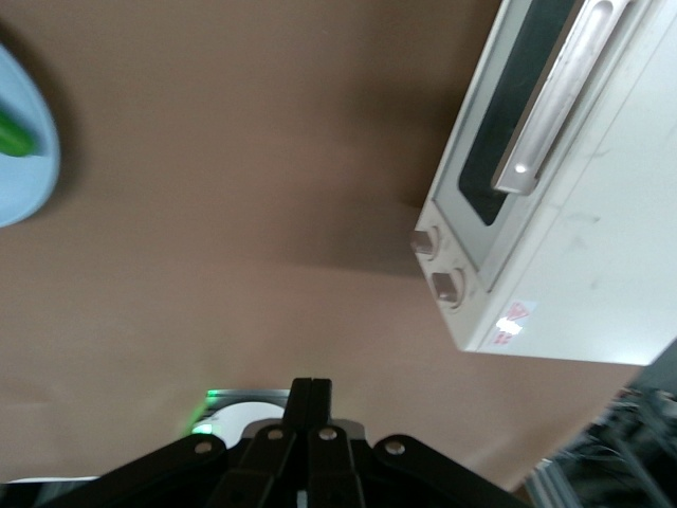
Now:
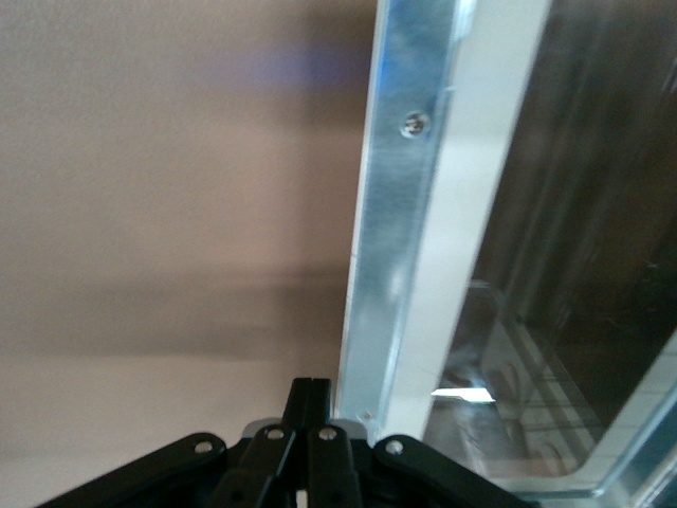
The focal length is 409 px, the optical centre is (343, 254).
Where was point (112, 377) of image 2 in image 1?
[187, 80]
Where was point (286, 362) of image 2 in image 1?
[278, 87]
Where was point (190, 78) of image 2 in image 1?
out of view
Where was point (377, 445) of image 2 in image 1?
on the gripper
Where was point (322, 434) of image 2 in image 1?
on the gripper
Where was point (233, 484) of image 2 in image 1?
on the gripper
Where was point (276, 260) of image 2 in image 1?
[283, 18]
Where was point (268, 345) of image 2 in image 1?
[271, 73]
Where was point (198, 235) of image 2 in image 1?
out of view
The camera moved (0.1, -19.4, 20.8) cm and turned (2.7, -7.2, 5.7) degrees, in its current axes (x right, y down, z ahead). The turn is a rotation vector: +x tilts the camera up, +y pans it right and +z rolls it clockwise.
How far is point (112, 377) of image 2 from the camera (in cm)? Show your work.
Same point in image 1: (187, 80)
Lens distortion: small
Corrected for the turn = (187, 80) rotated by (-2.7, 7.2, -5.7) degrees = (231, 122)
Disparity in y = 122 - 377 = -255 px
Pixels from centre = 122 - 254 = -132 px
Depth = (focal length × move down - pixels from centre × move ahead) / disparity = (409 × (-19.4) - (-132) × 20.8) / (-255) = (-7934.6 - (-2745.6)) / (-255) = -5189 / (-255) = 20.3 cm
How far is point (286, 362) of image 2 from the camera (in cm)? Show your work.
Same point in image 1: (278, 87)
Lens distortion: small
Corrected for the turn = (278, 87) rotated by (-2.7, 7.2, -5.7) degrees = (316, 116)
Disparity in y = 116 - 362 = -246 px
Pixels from centre = 116 - 254 = -138 px
Depth = (focal length × move down - pixels from centre × move ahead) / disparity = (409 × (-19.4) - (-138) × 20.8) / (-246) = (-7934.6 - (-2870.4)) / (-246) = -5064.2 / (-246) = 20.6 cm
